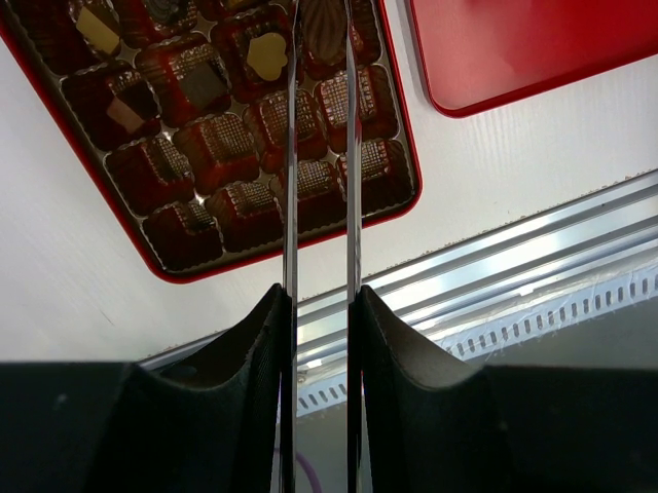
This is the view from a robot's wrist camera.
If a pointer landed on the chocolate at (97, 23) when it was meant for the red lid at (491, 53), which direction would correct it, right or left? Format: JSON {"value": "right"}
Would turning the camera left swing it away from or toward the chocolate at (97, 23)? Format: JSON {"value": "toward"}
